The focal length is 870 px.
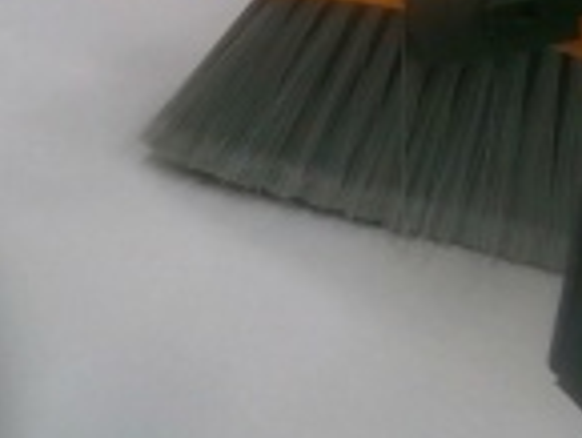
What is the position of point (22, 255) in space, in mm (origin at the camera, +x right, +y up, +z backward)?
(-71, -10, -226)

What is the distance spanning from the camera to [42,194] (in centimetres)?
24.6

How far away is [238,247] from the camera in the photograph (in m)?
0.25

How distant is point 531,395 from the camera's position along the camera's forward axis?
9.27 inches

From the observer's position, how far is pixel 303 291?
24.3cm

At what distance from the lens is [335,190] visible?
270mm

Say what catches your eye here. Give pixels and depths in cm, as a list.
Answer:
- bristles [399,114]: 27.5 cm

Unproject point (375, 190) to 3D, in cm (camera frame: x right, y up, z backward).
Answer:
(2.3, 0.9, -27.2)

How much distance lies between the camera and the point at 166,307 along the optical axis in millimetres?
225

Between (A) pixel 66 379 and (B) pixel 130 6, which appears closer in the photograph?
(A) pixel 66 379

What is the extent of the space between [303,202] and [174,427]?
95 mm

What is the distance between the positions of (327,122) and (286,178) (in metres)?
0.02

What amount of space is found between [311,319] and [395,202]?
54 mm

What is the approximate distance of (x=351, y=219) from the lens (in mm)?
273

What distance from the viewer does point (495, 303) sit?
259 mm

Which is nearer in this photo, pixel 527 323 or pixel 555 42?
pixel 555 42

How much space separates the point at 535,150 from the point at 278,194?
75 millimetres

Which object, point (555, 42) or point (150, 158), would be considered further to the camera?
point (150, 158)
